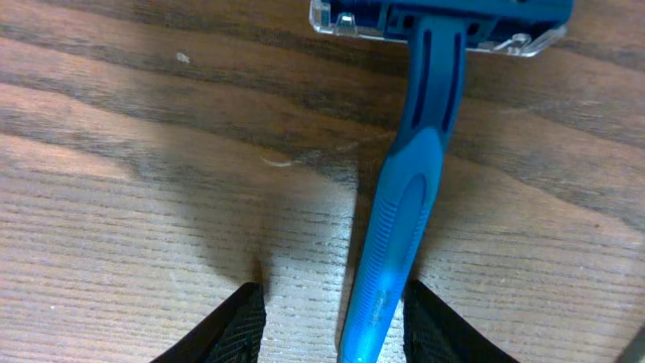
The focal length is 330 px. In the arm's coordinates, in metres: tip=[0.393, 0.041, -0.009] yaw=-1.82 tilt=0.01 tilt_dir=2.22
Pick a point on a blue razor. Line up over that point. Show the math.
Blue razor: at (444, 28)
Going straight down, the gripper lands at: (321, 291)
Offset right in the image ≈ 0.020 m
Offset up in the image ≈ 0.071 m
Image right, in the arm's axes = (cos(yaw), sin(yaw)) = (cos(-1.82), sin(-1.82)) = (-0.247, -0.969)
Image up, in the arm's axes = (-sin(yaw), cos(yaw)) = (0.969, -0.247)
Move = offset right × image right + offset up × image up = 0.020 × (-0.247, -0.969) + 0.071 × (0.969, -0.247) = (0.064, -0.037) m
New position = tip + move = (0.393, 0.041) + (0.064, -0.037) = (0.457, 0.004) m
Distance to move = √(0.064² + (-0.037)²) = 0.074 m
Already lined up (within 0.02 m)? 0.074 ≥ 0.02, so no
